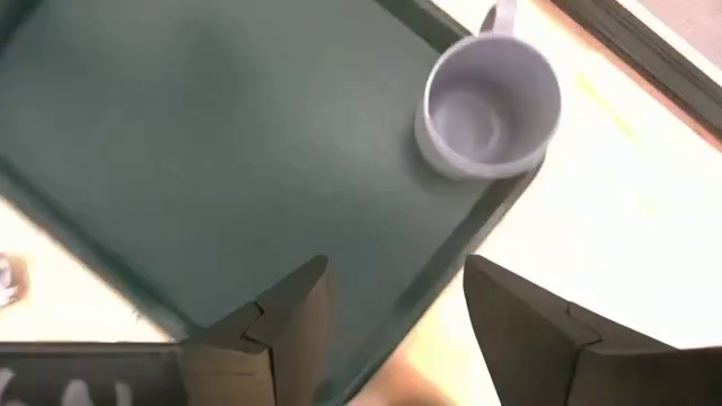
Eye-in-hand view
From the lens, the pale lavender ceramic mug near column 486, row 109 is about 12.3 inches away.
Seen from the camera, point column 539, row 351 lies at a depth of 2.7 inches.
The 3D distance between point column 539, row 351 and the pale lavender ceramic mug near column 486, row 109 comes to 10.9 inches.
